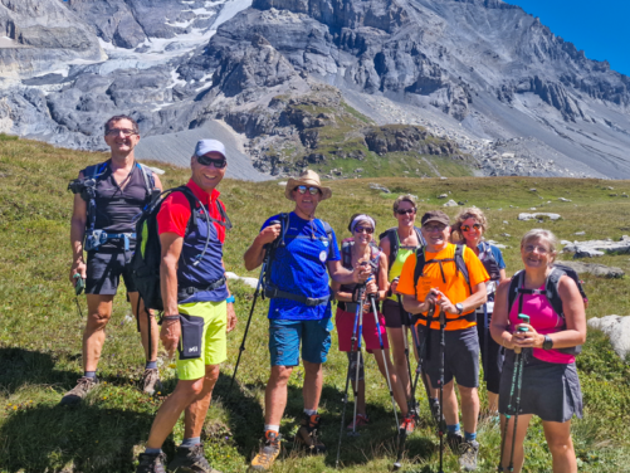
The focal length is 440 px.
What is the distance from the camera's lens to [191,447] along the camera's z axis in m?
4.96

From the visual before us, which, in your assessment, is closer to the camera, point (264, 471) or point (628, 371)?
point (264, 471)

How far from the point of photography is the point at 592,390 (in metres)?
8.68

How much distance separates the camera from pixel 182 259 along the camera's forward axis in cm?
473

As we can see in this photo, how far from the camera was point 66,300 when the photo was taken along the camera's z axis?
850 cm

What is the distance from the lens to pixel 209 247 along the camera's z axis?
4889mm

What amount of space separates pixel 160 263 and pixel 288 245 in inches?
66.0

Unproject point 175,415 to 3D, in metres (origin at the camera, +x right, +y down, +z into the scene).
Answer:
(-1.45, 1.87, 4.60)

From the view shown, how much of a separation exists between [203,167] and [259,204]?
18441 mm

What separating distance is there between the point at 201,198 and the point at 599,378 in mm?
9350

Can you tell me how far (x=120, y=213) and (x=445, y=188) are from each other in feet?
180

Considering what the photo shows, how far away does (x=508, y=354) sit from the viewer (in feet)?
16.7

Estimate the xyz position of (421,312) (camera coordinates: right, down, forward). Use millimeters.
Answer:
(1400, 997, 5809)

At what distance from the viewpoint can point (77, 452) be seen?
191 inches

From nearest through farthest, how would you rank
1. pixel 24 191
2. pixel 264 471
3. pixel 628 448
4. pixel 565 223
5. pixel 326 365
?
pixel 264 471 → pixel 628 448 → pixel 326 365 → pixel 24 191 → pixel 565 223

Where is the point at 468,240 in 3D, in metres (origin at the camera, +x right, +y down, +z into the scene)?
(2.34, 0.07, 6.78)

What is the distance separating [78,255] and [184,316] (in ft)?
6.81

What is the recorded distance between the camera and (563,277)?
4702 millimetres

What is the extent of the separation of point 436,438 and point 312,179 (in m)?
4.11

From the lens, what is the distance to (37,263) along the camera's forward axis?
33.0ft

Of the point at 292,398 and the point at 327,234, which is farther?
the point at 292,398

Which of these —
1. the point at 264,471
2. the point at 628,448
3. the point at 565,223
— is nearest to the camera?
the point at 264,471

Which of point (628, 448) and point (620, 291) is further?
point (620, 291)
